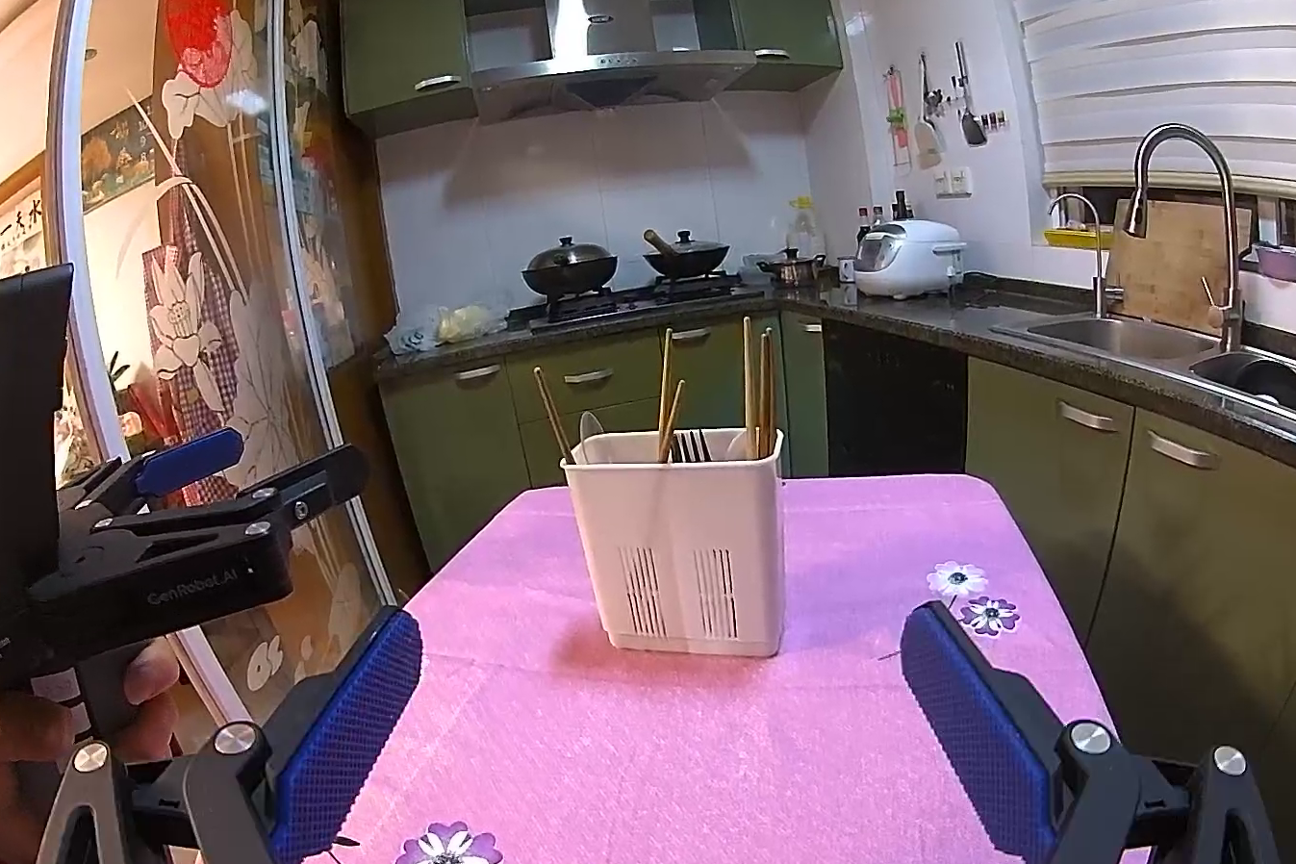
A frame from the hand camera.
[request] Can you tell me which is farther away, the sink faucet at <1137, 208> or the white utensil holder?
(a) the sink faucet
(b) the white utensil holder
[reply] a
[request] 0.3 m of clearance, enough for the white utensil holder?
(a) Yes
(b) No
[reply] a
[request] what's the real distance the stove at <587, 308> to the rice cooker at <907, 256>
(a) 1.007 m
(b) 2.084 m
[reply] a
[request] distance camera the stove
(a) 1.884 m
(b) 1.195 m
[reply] a
